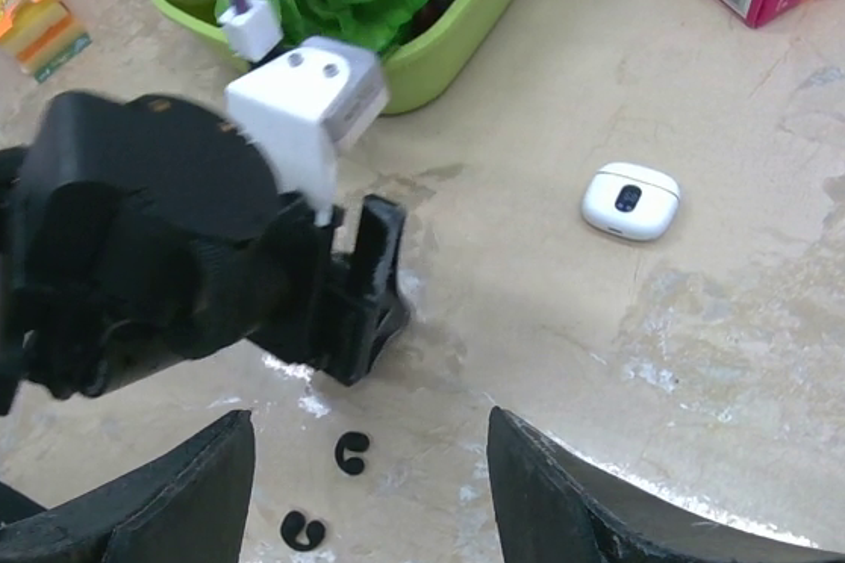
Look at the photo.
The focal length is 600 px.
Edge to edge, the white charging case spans 5 cm.
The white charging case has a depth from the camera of 36 cm.
